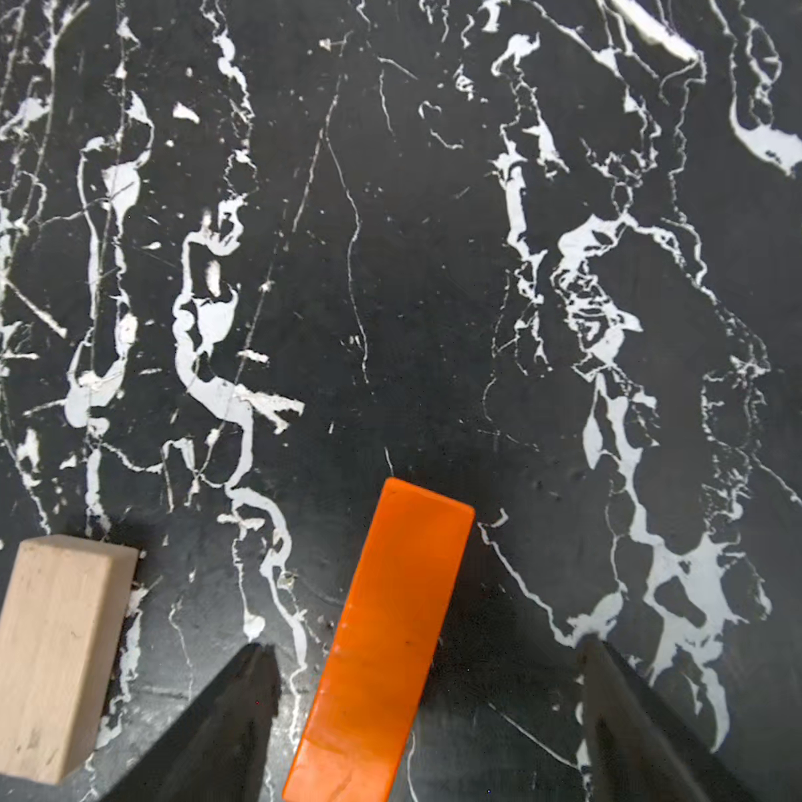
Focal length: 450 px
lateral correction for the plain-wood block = Left.
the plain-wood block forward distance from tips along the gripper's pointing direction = 0.9 inches.
